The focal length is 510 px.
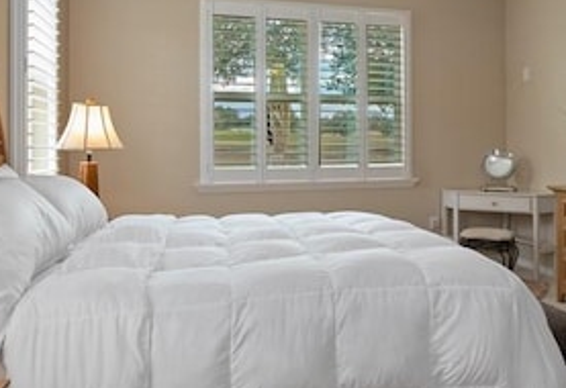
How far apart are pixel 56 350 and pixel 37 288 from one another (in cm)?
20

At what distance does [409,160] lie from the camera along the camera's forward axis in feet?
15.6

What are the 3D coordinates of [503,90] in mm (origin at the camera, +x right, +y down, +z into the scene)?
(2198, -1035, 4977)

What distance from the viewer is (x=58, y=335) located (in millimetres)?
1296

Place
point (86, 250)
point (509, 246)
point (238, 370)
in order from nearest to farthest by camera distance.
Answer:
point (238, 370)
point (86, 250)
point (509, 246)

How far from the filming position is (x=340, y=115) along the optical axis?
15.1 feet

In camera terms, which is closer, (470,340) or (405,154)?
(470,340)

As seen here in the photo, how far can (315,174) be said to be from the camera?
458 cm

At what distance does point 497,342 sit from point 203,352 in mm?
843

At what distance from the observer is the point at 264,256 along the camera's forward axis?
5.92 ft

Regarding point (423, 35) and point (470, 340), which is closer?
point (470, 340)

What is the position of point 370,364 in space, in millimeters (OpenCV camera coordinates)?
(248, 467, 1453)

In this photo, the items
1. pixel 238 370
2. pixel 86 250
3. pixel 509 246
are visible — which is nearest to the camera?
pixel 238 370

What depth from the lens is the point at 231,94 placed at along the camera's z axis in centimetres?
437

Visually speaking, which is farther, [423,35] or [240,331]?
[423,35]

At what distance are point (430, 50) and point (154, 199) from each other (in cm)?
288

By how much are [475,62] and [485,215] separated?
1499 millimetres

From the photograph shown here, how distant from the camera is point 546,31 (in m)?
4.39

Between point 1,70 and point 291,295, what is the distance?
2.10 m

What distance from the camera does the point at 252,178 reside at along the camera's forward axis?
14.6ft

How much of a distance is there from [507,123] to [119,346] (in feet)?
15.2

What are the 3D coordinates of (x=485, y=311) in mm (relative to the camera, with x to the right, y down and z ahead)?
(601, 341, 1526)

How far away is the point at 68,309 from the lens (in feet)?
4.35
